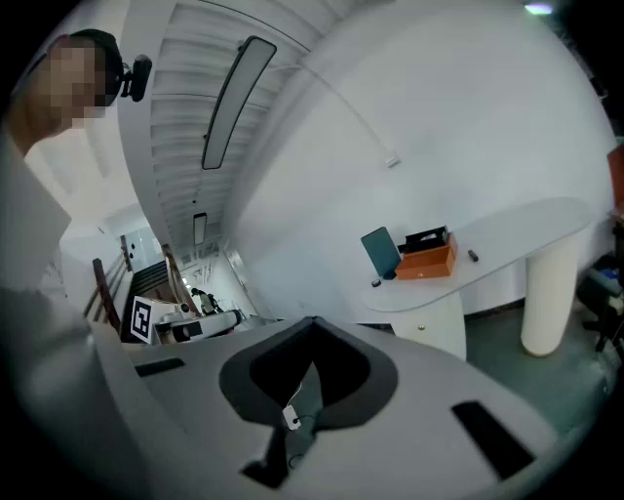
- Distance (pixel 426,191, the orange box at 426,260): 0.44 metres
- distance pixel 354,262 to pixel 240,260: 2.57 metres
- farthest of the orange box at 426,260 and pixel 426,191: pixel 426,191
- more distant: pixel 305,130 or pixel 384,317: pixel 384,317
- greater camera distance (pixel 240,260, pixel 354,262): pixel 240,260
